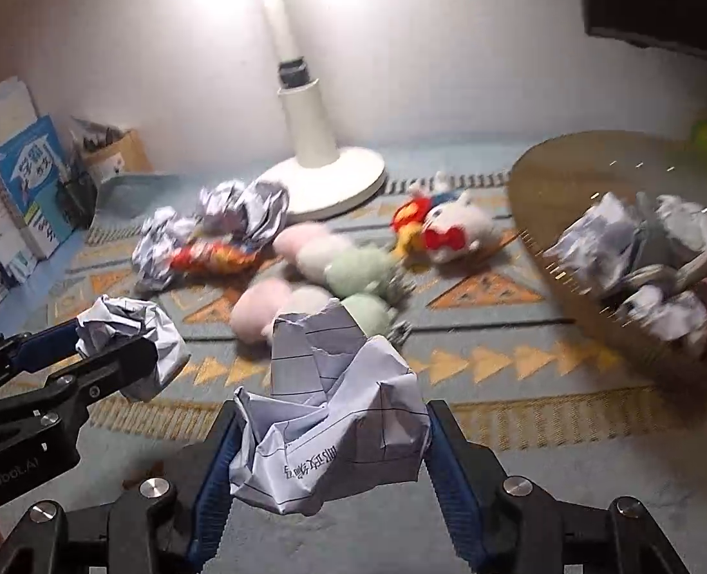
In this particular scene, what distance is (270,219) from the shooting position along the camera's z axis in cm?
34.8

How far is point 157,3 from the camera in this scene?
14.81 inches

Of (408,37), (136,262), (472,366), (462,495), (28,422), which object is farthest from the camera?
(408,37)

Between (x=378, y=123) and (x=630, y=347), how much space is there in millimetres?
405

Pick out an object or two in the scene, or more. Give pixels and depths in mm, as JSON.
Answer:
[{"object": "lined paper wad", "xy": [333, 432], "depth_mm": 95}]

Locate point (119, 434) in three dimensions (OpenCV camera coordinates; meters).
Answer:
(-0.165, 0.103, 0.231)

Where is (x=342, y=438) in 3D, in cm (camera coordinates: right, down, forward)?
(-0.2, 3.8, 9.4)

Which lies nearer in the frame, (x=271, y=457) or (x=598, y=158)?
(x=271, y=457)

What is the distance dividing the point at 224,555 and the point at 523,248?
298 millimetres

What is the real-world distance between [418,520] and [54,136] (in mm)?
731

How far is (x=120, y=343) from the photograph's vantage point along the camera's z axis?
6.31 inches

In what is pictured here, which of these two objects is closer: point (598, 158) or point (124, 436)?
point (124, 436)

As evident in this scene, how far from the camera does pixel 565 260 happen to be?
0.214 meters

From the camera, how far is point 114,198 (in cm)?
48.6

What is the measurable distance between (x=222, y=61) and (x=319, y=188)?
0.235 meters

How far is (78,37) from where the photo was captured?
1.308 ft

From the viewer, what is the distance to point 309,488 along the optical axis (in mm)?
88

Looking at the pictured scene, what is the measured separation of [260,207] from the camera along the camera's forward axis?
34.1cm
